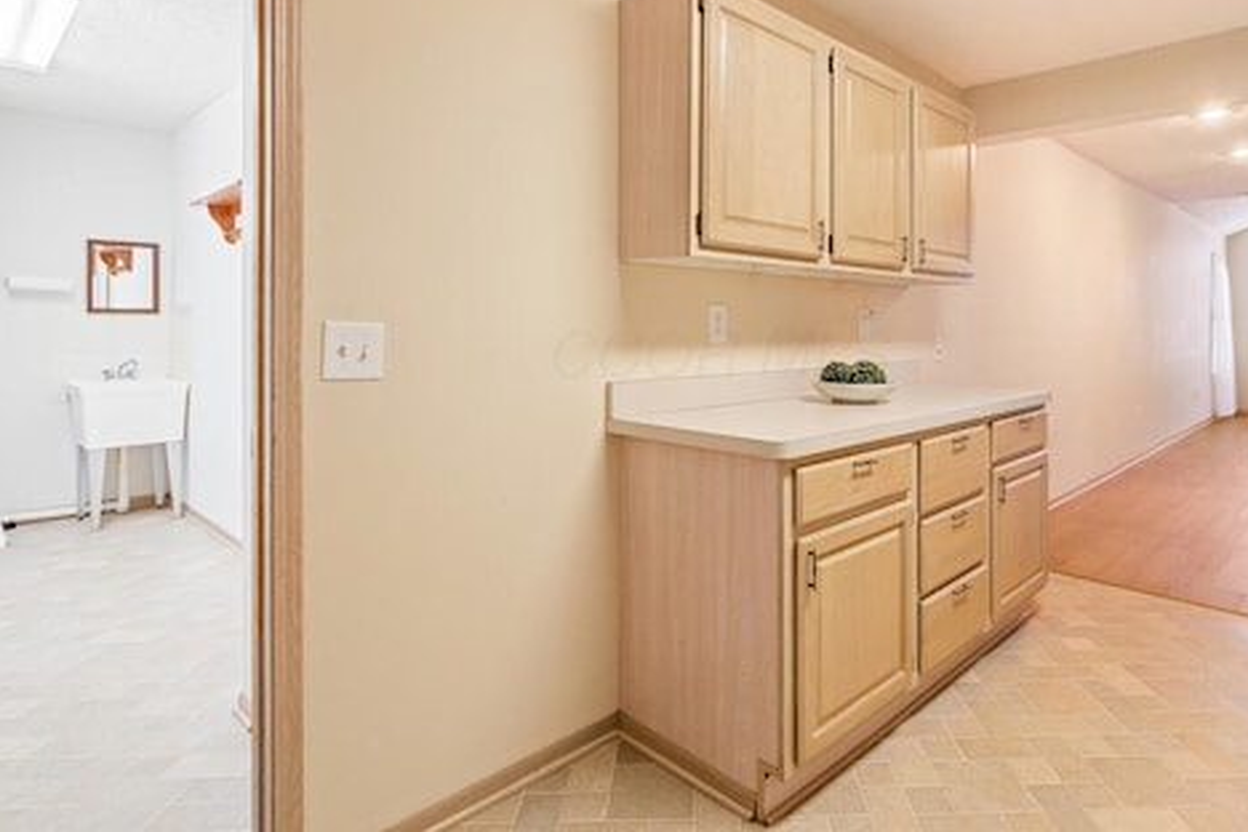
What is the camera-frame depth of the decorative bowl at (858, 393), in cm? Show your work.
Edges: (816, 389), (893, 391)
True span across the line of sight ≈ 25.4 cm
Span in the image = √((893 − 816)² + (391 − 389)²) = 77 px
Focal length ≈ 730 px
Depth = focal length × true span ÷ span in the image = 730 × 25.4 ÷ 77 = 240.8 cm
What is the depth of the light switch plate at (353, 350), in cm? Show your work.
Edges: (321, 350), (385, 350)
True span across the line of sight ≈ 13.3 cm
Span in the image = 385 − 321 = 64 px
Depth = focal length × true span ÷ span in the image = 730 × 13.3 ÷ 64 = 151.7 cm
